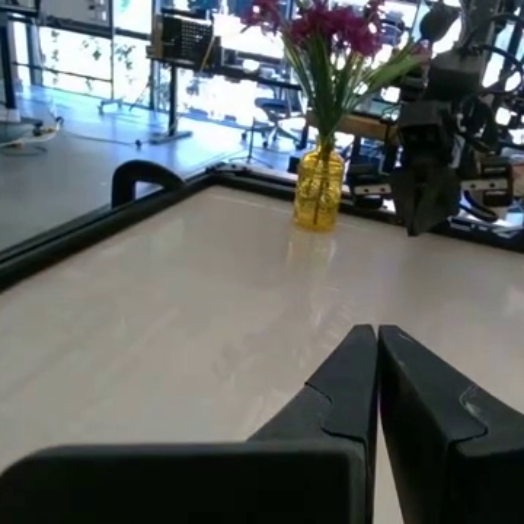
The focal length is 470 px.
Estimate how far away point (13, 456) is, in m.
0.255
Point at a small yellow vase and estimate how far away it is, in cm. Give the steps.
Pixel: (319, 187)
Edges: (313, 230), (325, 142)
Apparent span = sqrt((325 - 313)^2 + (230 - 142)^2) = 89 px
Real span: about 12.1 cm
Depth = focal length * real span / apparent span = 470 * 12.1 / 89 = 63.9 cm
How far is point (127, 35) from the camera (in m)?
4.194
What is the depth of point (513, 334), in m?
0.488
